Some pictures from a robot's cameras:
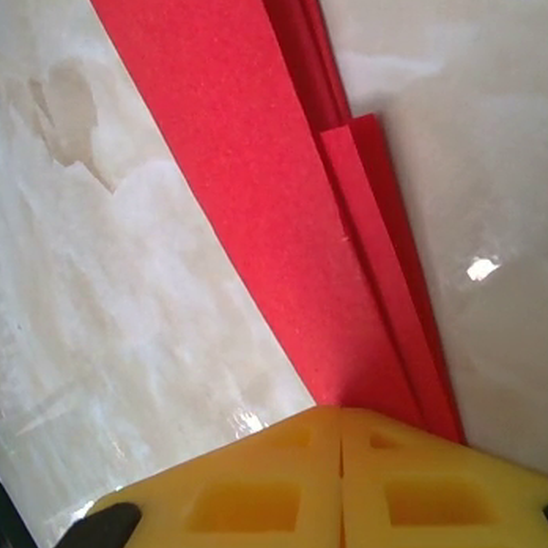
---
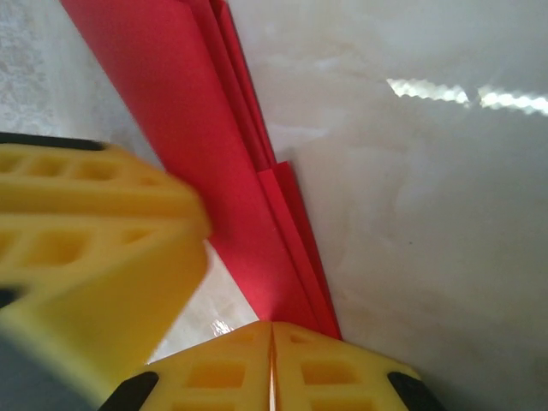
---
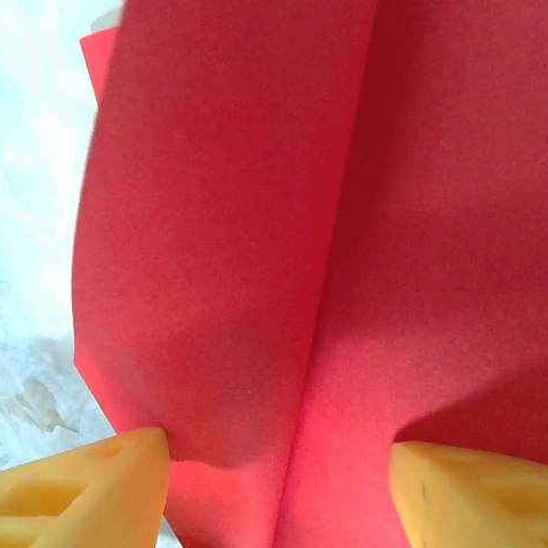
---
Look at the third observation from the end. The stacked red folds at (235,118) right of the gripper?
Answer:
No
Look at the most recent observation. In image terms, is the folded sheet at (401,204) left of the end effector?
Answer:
No
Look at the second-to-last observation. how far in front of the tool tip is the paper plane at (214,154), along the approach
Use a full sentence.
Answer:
Depth-wise, along the approach, the paper plane at (214,154) lies in front of the fingers by 0.3in.
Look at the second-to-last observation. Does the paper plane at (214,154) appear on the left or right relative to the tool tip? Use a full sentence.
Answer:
Relative to my fingers, the paper plane at (214,154) is on my left.
